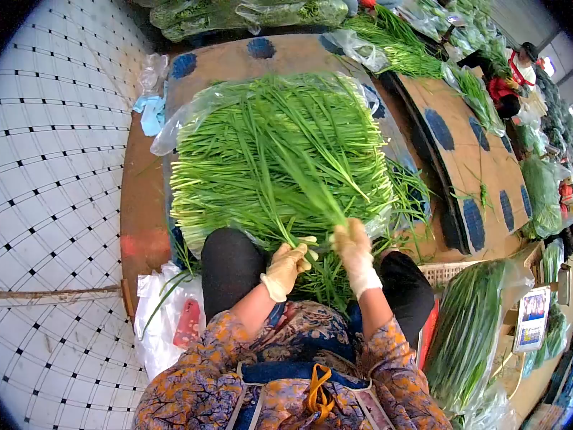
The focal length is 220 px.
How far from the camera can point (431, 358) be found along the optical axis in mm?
456

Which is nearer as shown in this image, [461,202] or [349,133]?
[349,133]

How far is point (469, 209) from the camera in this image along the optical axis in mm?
713

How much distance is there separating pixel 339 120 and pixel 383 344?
0.534m

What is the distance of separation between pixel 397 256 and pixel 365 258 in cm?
36.7

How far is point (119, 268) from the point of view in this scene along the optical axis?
722 millimetres

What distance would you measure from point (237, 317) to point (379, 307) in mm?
249

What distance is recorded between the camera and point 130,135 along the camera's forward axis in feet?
2.915

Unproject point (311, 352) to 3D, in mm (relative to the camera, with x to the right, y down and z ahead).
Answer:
(48, 270, 372)

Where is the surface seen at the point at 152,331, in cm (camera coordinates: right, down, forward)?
(-39.3, 33.3, 48.9)

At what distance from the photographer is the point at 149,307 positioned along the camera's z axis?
0.522 m

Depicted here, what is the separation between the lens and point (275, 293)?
1.256ft

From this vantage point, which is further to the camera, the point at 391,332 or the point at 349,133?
the point at 349,133

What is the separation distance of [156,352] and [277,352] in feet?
1.343

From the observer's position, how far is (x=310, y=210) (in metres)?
0.491

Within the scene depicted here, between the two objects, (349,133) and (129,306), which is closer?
(349,133)

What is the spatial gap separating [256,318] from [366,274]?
0.695ft

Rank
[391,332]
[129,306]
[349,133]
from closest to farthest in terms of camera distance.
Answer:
1. [391,332]
2. [349,133]
3. [129,306]

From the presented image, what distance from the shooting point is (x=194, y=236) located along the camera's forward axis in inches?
19.76

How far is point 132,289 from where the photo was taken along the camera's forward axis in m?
0.737

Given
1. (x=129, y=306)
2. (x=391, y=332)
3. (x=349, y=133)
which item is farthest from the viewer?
(x=129, y=306)

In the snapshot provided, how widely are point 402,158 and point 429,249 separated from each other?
17.48 inches

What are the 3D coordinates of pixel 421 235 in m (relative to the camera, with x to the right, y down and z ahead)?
(0.618, 0.085, 0.871)
